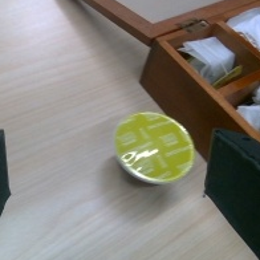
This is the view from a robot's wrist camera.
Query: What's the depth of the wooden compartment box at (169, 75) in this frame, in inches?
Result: 9 inches
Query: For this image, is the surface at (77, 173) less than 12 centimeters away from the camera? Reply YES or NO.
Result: NO
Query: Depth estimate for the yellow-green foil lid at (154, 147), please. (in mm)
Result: 197 millimeters
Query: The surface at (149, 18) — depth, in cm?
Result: 32 centimeters
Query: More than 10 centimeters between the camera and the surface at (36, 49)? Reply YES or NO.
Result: YES
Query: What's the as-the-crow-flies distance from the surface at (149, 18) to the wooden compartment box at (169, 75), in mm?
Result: 122 millimeters
